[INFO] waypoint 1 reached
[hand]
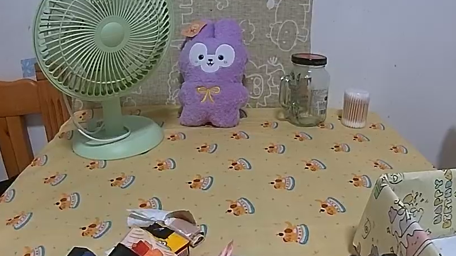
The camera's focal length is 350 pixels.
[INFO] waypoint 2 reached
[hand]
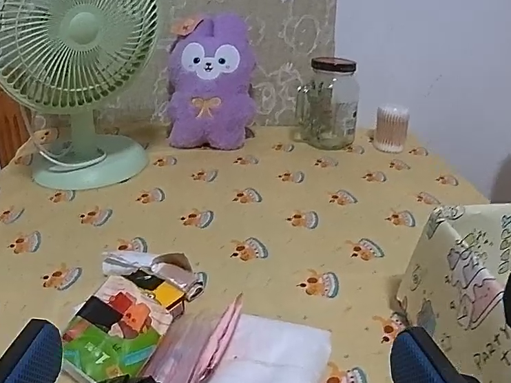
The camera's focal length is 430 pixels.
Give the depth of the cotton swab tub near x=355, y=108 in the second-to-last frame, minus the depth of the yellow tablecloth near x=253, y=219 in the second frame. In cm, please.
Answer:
21.2 cm
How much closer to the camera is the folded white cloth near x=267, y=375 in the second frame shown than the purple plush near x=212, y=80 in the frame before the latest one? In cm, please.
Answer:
41.3 cm
